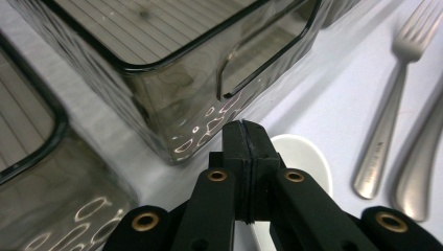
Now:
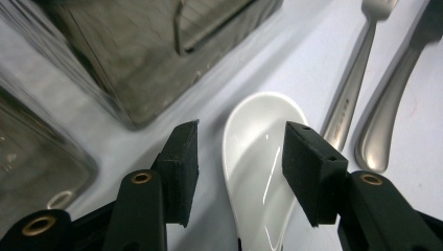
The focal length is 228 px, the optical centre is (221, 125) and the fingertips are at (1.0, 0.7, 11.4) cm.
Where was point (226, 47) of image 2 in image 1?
[259, 89]
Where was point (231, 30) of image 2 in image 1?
[265, 74]
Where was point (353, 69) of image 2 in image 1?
[385, 112]
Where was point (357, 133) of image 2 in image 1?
[393, 177]
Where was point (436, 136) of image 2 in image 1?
out of view
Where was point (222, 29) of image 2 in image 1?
[258, 75]
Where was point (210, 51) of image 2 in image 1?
[245, 94]
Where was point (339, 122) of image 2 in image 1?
[371, 166]
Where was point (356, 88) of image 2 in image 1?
[389, 131]
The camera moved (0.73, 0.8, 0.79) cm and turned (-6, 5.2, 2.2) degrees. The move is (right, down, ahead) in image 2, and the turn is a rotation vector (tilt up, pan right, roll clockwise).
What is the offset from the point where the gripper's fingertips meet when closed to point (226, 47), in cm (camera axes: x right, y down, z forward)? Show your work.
Same point in image 1: (259, 89)
Lens distortion: small
With the camera's turn undone = (259, 89) rotated by (6, -5.2, -2.2) degrees = (237, 63)
Parallax in y = 63 - 47 = 16 px
Pixels from centre = 63 - 125 = -62 px
Depth = (focal length × move down - pixels from centre × move ahead) / parallax = (228 × 0.8 - (-62) × 0.79) / 16 = (182.4 - (-48.98)) / 16 = 231.38 / 16 = 14.5 cm
Right of the camera = (x - centre x) × depth / focal length = (226 - 221) × 14.5 / 228 = 0.3 cm
Down from the camera = (y - centre y) × depth / focal length = (47 - 125) × 14.5 / 228 = -5.0 cm
From the fingertips = (right, down, depth) - fingertips = (0.3, -5.0, 14.5) - (1.0, 0.7, 11.4) = (-0.7, -5.7, 3.1) cm
Between the fingers? no
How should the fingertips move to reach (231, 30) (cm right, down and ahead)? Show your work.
Same point in image 1: (265, 74)
Lens distortion: small
With the camera's turn undone = (265, 74) rotated by (6, -5.2, -2.2) degrees = (242, 48)
Parallax in y = 48 - 30 = 18 px
Pixels from centre = 48 - 125 = -77 px
Depth = (focal length × move down - pixels from centre × move ahead) / parallax = (228 × 0.8 - (-77) × 0.79) / 18 = (182.4 - (-60.83)) / 18 = 243.23 / 18 = 13.5 cm
Right of the camera = (x - centre x) × depth / focal length = (231 - 221) × 13.5 / 228 = 0.6 cm
Down from the camera = (y - centre y) × depth / focal length = (30 - 125) × 13.5 / 228 = -5.6 cm
From the fingertips = (right, down, depth) - fingertips = (0.6, -5.6, 13.5) - (1.0, 0.7, 11.4) = (-0.4, -6.3, 2.1) cm
Between the fingers? no
